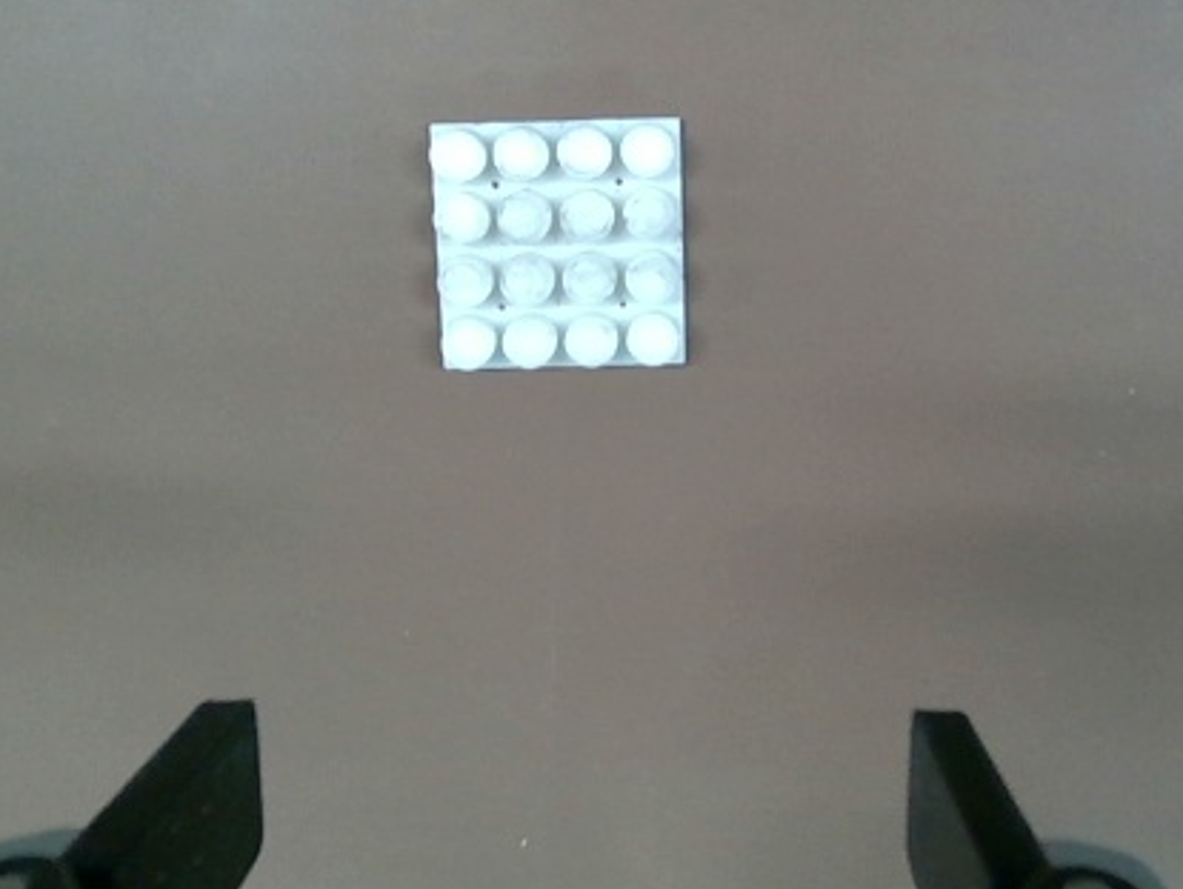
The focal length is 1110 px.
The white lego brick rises 0.6 inches from the table.
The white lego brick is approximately 4.9 inches in width.
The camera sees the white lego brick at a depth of 22.6 inches.
